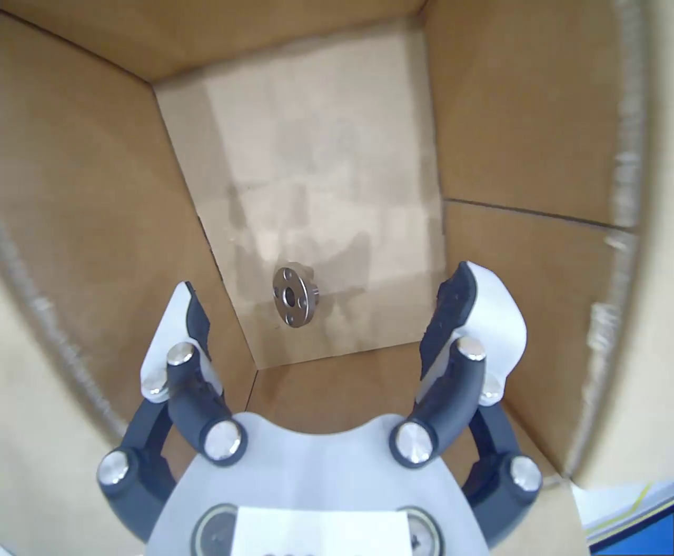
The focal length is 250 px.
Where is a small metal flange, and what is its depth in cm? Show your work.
Pixel: (296, 292)
Opposite edges: (286, 264), (305, 324)
Apparent span = √((305 - 286)² + (324 - 264)²) = 63 px
True span ≈ 5.5 cm
Distance from the camera = focal length × true span / apparent span = 250 × 5.5 / 63 = 21.8 cm
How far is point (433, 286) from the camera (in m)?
0.250
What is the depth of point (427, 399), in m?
0.067
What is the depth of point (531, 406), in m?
0.165
